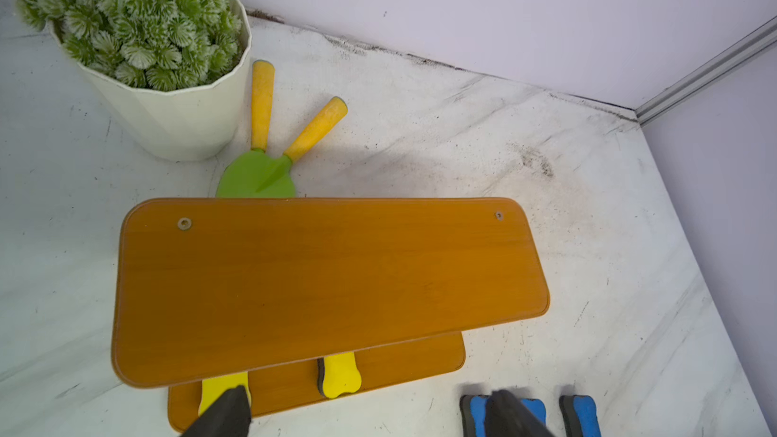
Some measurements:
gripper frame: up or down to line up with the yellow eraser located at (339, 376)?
Down.
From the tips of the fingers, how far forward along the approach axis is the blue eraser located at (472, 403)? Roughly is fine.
163 mm.
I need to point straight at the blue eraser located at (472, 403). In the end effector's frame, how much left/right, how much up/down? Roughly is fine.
Right: 108 mm, down: 226 mm.
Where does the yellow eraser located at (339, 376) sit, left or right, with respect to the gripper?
Left.
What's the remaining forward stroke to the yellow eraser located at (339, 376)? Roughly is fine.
144 mm.
